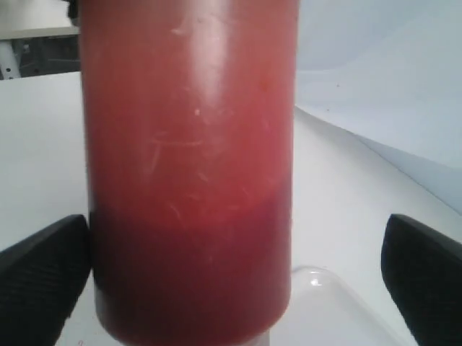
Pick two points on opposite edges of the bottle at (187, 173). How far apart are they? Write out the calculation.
Actual size ≈ 5.9 cm
Endpoints: (89, 173), (291, 173)
Size in pixels = 291 - 89 = 202 px
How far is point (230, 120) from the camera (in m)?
0.089
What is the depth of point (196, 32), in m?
0.083
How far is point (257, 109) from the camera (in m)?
0.092
